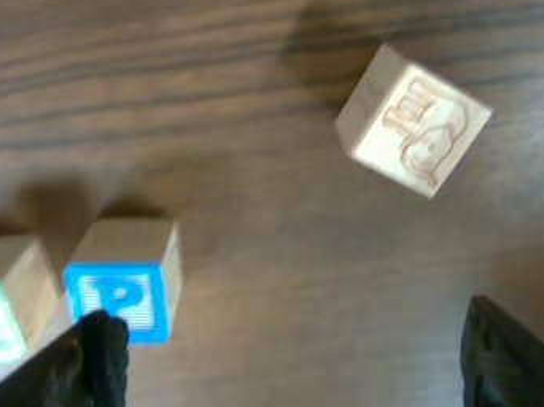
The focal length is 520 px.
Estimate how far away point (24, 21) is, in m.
0.161
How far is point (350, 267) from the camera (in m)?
0.196
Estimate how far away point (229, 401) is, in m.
0.219
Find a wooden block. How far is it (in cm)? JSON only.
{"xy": [411, 121], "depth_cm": 14.6}
